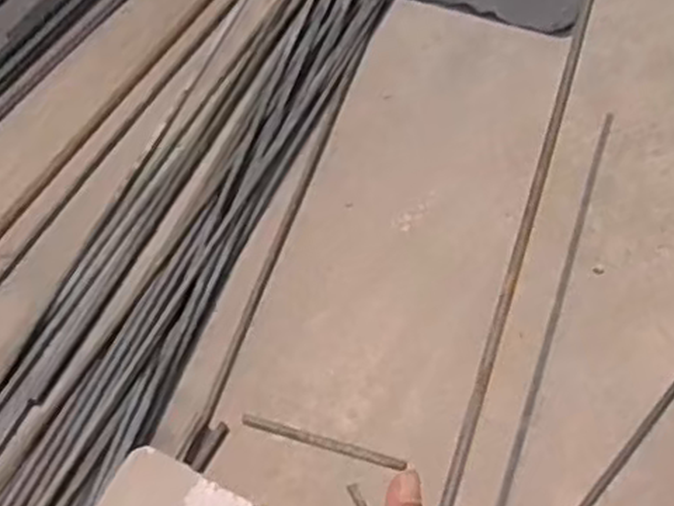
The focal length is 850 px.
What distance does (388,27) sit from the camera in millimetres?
919

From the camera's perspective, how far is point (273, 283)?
73.8cm

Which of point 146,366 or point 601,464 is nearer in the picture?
point 601,464

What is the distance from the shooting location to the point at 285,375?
692 millimetres

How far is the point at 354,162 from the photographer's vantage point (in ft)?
2.641

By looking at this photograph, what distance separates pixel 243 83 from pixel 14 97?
0.240 meters

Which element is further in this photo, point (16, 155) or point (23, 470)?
point (16, 155)

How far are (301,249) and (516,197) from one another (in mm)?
200

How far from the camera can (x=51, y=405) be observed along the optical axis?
0.693 meters

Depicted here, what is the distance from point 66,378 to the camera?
0.706 metres

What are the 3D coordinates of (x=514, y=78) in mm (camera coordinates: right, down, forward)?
(181, -178, 847)

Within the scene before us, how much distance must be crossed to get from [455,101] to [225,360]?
0.347m

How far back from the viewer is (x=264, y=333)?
715 millimetres

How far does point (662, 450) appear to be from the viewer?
623 millimetres

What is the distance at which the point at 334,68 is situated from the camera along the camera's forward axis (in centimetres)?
87.4

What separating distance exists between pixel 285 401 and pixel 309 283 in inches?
4.31

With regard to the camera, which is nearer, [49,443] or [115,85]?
[49,443]

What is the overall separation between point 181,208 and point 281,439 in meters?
0.246

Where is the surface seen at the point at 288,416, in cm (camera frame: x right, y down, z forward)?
(-3.7, 12.8, 67.0)

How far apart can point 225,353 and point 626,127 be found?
43.8 cm

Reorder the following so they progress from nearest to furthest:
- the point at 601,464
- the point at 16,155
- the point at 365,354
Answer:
the point at 601,464 → the point at 365,354 → the point at 16,155

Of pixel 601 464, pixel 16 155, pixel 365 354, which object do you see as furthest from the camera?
pixel 16 155

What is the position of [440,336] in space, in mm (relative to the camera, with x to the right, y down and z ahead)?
(86, 68, 694)
